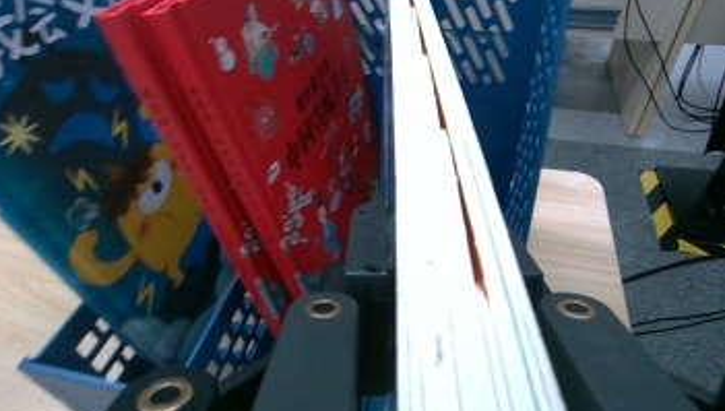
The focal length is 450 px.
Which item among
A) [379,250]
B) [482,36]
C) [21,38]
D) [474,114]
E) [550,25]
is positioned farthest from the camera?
[474,114]

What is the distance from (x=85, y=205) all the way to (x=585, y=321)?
245 mm

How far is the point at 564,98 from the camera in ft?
5.521

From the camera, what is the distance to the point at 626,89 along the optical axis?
1.556 metres

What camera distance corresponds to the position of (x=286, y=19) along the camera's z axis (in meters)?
0.231

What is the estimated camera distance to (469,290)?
0.223ft

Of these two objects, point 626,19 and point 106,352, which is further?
point 626,19

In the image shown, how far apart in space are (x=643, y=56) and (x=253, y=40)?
1.507 metres

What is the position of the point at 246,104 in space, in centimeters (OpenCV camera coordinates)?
(-5.0, -4.4, 19.9)

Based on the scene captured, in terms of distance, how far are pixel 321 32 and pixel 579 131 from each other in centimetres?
149.0

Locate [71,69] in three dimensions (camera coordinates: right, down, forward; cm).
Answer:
(-14.2, -6.7, 22.4)

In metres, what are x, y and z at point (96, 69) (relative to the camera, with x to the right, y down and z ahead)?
(-0.137, -0.070, 0.237)

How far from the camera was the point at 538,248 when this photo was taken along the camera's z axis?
38.5 cm

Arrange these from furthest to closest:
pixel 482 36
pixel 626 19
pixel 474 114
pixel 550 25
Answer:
pixel 626 19 → pixel 474 114 → pixel 482 36 → pixel 550 25

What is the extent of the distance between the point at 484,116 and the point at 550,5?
11.2cm

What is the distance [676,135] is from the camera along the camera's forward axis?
57.51 inches

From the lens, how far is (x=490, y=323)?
0.208 feet

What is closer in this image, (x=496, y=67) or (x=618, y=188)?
(x=496, y=67)

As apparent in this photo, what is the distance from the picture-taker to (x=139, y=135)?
0.265 meters

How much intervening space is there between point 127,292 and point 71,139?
9.1 centimetres

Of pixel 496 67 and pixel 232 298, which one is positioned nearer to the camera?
pixel 232 298

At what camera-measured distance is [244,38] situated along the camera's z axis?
197 mm

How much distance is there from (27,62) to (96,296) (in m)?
0.119
